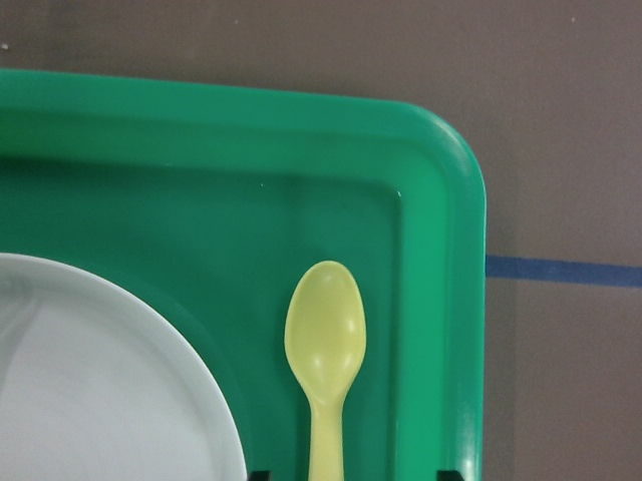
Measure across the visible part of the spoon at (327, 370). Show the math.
Actual size ≈ 2.6 cm
Opposite edges: (292, 370), (358, 370)
Size in pixels = 358 - 292 = 66 px
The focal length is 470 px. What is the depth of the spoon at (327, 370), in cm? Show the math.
Distance from the camera = focal length * actual size / size in pixels = 470 * 2.6 / 66 = 18.5 cm
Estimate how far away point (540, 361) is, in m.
0.209
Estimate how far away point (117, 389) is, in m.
0.181
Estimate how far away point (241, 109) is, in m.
0.165
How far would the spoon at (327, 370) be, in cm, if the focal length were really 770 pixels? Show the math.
Distance from the camera = focal length * actual size / size in pixels = 770 * 2.6 / 66 = 30.3 cm
